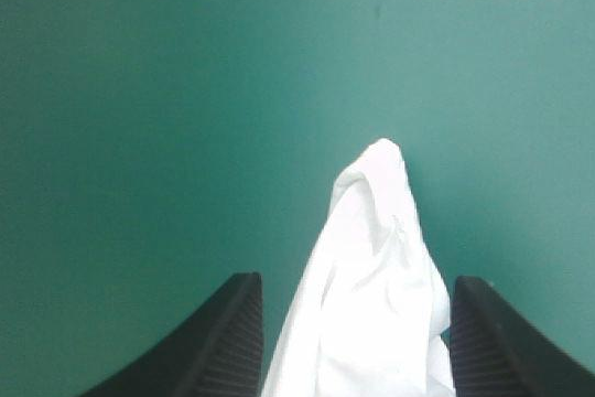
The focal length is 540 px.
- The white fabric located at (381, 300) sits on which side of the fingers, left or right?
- Right.
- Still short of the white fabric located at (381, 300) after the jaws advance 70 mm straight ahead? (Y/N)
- Y.
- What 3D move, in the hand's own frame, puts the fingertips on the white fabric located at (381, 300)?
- 11 mm right / 58 mm down / 90 mm forward.
